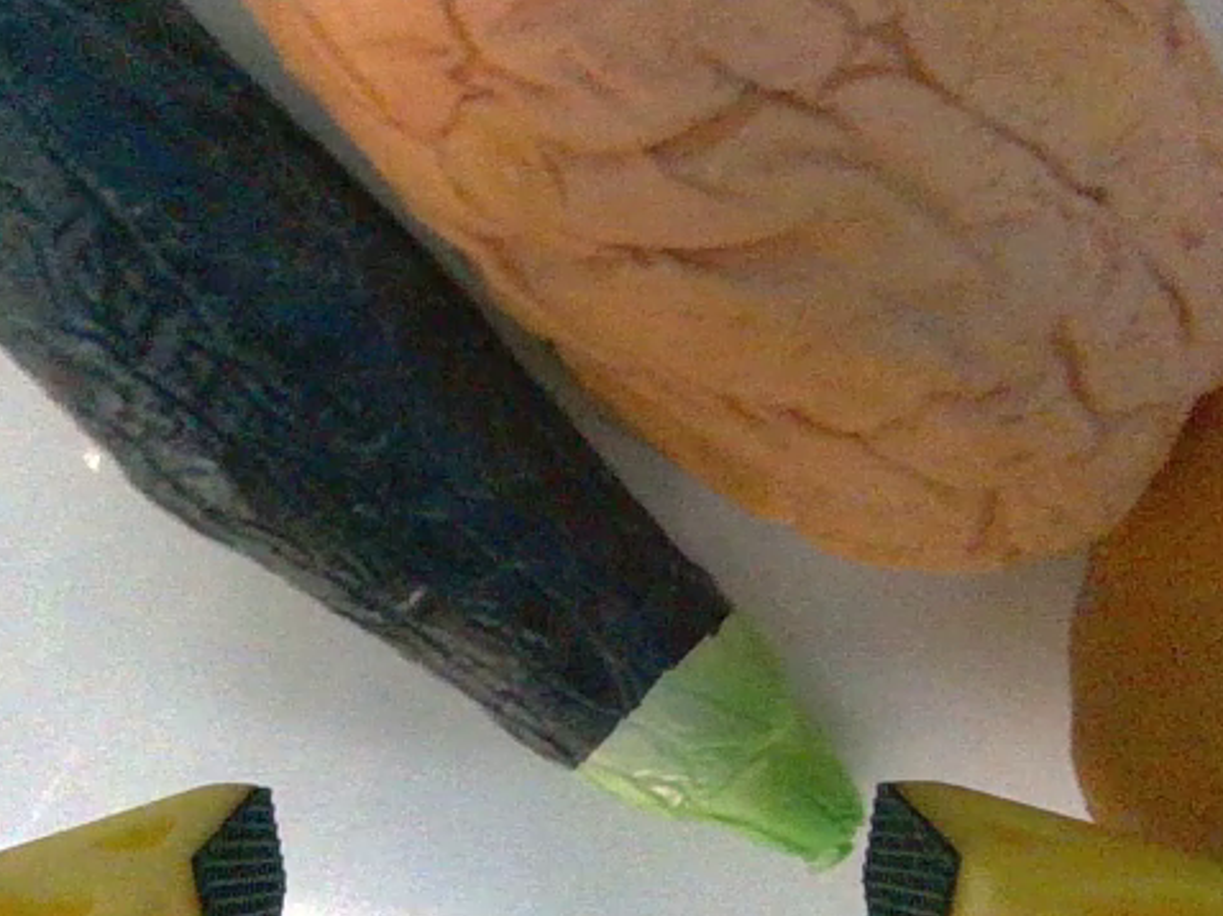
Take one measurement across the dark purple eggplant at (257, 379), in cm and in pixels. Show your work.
Actual size ≈ 3.1 cm
Endpoints: (146, 492), (406, 231)
Size in the image = √((406 − 146)² + (492 − 231)²) = 368 px
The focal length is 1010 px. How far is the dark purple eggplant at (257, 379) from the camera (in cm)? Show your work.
Depth = focal length × actual size ÷ size in the image = 1010 × 3.1 ÷ 368 = 8.5 cm
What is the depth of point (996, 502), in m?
0.068
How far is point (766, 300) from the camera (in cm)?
6.2
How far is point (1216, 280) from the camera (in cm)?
6.3
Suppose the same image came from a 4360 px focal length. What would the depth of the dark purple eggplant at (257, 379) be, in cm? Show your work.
Depth = focal length × actual size ÷ size in the image = 4360 × 3.1 ÷ 368 = 36.7 cm
